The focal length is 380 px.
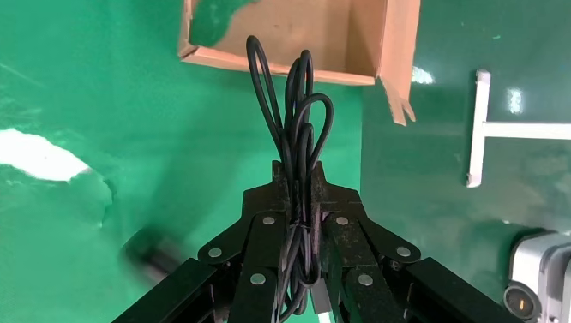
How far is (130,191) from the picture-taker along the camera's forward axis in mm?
297

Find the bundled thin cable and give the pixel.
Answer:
(297, 120)

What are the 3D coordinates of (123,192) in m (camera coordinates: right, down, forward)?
(-0.131, 0.025, 0.295)

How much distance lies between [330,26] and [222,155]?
0.557 ft

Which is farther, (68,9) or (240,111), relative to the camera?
(240,111)

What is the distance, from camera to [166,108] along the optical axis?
0.999 ft

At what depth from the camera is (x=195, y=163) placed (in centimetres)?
32.0

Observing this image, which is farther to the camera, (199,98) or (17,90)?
(199,98)

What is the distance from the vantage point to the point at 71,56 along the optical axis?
27.0 centimetres

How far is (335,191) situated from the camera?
133 mm

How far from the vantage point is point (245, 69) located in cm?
32.8

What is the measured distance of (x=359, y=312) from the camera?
0.080 meters

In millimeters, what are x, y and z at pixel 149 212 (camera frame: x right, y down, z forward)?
(-113, 42, 306)

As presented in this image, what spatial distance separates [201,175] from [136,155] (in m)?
0.057

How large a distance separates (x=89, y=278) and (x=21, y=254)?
5.2 centimetres

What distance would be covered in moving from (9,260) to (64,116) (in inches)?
4.43

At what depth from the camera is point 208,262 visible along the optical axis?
0.317 feet

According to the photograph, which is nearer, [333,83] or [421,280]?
[421,280]
